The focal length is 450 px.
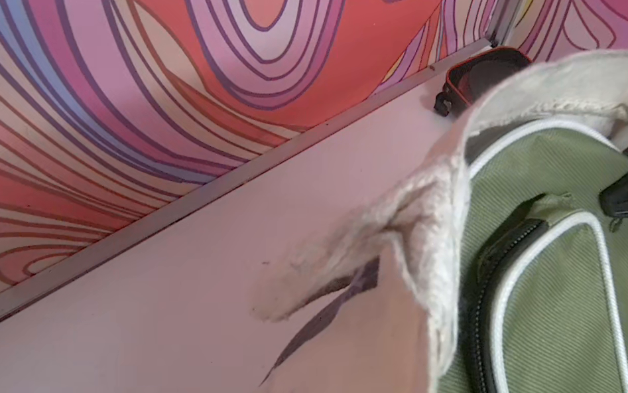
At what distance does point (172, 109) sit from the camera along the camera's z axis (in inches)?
18.44

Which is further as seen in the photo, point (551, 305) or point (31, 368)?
point (31, 368)

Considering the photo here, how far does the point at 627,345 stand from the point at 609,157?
8.8 cm

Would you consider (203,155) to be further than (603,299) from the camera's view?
Yes

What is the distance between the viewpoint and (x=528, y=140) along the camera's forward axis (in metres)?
0.150

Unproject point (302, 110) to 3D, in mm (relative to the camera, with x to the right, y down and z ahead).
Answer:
(-9, -99, 582)

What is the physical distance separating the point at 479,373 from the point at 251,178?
439 millimetres

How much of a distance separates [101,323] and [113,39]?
0.728 feet

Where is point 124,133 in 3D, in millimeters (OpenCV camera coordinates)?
(-163, -51, 452)

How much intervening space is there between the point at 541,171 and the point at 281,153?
0.441 m

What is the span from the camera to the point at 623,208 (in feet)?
0.579

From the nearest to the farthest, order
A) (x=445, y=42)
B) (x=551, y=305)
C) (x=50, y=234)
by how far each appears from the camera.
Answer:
1. (x=551, y=305)
2. (x=50, y=234)
3. (x=445, y=42)

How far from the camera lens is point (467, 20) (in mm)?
711

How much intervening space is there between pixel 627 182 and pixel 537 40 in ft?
2.202

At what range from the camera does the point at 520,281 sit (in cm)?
14.1

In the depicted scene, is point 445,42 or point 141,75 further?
point 445,42

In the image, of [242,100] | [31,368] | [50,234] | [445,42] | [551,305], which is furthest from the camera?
[445,42]

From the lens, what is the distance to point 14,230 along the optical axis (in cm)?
44.0

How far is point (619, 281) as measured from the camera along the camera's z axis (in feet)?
0.613

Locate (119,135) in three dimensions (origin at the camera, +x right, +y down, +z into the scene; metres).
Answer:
(-0.166, -0.049, 0.451)

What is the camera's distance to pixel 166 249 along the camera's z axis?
1.567 ft

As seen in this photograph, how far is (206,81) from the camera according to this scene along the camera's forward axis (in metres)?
0.475

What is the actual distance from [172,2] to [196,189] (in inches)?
7.67
